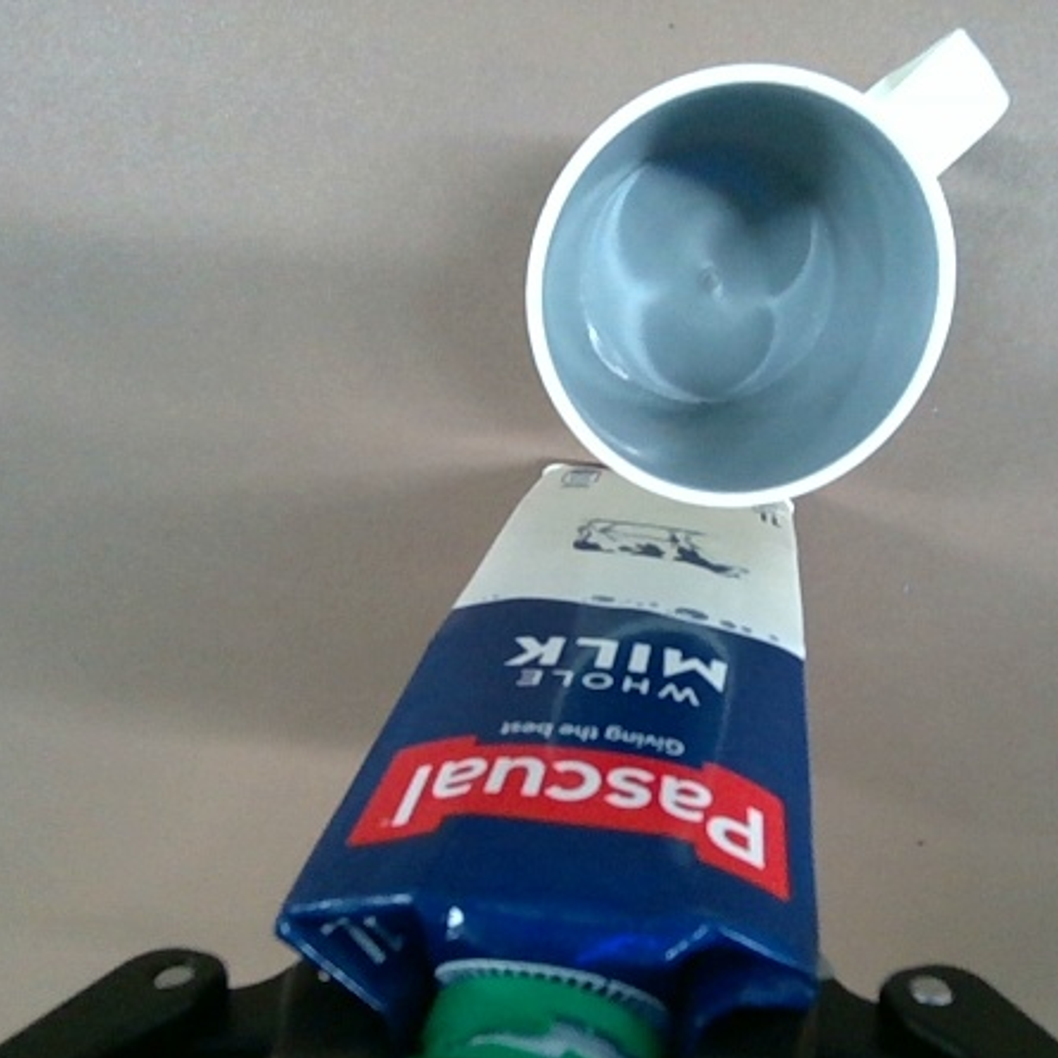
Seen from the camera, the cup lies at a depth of 0.257 m.
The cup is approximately 0.075 m in width.
